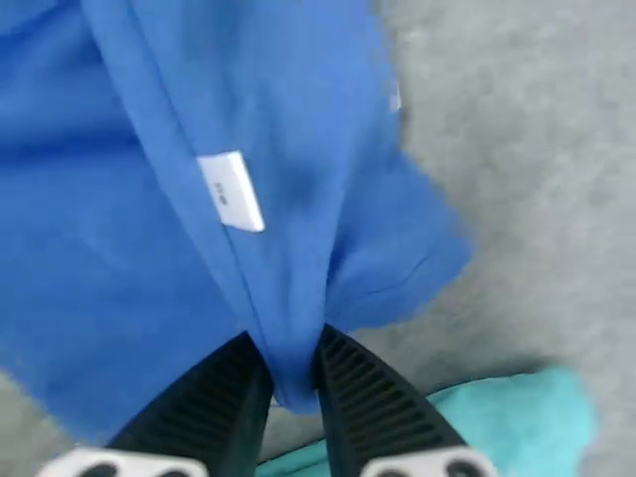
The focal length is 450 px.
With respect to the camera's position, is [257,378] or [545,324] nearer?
[257,378]

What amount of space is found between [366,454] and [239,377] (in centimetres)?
3.6

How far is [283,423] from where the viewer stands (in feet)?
0.69

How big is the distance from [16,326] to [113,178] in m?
0.06

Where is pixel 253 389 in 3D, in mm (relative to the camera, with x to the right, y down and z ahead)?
(-17, 34, 101)

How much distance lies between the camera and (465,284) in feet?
0.72

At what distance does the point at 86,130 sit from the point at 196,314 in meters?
0.07

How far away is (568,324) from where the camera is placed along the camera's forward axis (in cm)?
24.8

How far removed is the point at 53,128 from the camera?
0.14 meters

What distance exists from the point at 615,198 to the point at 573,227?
0.03 metres

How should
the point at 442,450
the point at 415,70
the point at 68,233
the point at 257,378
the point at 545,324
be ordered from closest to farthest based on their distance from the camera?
the point at 442,450, the point at 257,378, the point at 68,233, the point at 415,70, the point at 545,324

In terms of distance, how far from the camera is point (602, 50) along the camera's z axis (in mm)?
207

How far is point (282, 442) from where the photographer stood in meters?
0.21

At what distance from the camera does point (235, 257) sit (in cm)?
11.6

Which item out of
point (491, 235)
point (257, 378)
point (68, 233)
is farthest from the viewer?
point (491, 235)

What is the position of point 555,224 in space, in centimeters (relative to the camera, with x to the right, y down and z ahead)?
(11.4, -0.8, 22.6)

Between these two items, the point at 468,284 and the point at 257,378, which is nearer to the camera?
the point at 257,378

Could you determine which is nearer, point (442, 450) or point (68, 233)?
point (442, 450)

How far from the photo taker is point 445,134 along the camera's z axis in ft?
0.64

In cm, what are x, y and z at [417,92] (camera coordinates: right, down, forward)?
(3.7, -6.1, 18.6)

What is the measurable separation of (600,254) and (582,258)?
0.01m

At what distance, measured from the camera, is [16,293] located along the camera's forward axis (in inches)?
5.99

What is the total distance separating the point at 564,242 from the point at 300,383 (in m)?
0.17
